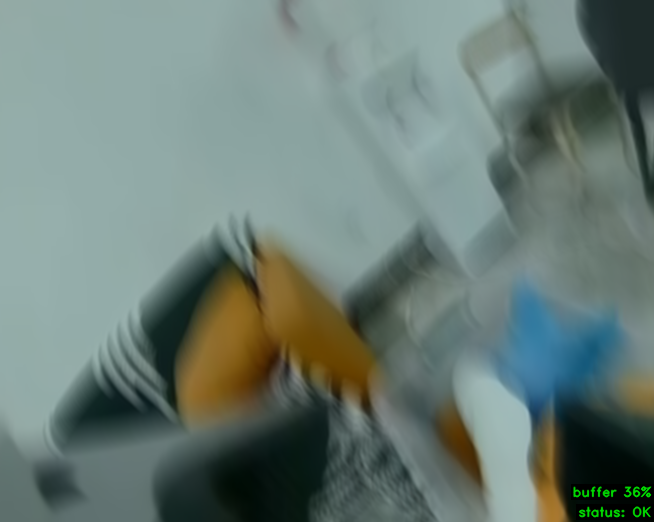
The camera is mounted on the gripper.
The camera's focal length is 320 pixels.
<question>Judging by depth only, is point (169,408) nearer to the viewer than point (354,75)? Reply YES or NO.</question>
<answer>NO.</answer>
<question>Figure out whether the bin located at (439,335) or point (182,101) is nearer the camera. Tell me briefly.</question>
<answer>Should be the bin located at (439,335).</answer>
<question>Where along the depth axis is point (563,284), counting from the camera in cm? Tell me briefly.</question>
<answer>Approximately 79.3 cm.</answer>
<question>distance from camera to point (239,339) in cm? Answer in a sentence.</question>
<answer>I'd estimate 70.3 cm.</answer>
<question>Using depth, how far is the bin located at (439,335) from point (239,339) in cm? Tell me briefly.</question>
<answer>Straight line: 43.3 cm.</answer>
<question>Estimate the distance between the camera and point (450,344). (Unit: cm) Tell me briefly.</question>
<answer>Roughly 69.1 cm from the viewpoint.</answer>
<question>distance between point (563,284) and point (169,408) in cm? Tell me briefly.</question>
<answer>Straight line: 141.5 cm.</answer>
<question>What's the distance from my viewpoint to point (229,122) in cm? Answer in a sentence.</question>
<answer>The camera is 110.3 cm from point (229,122).</answer>
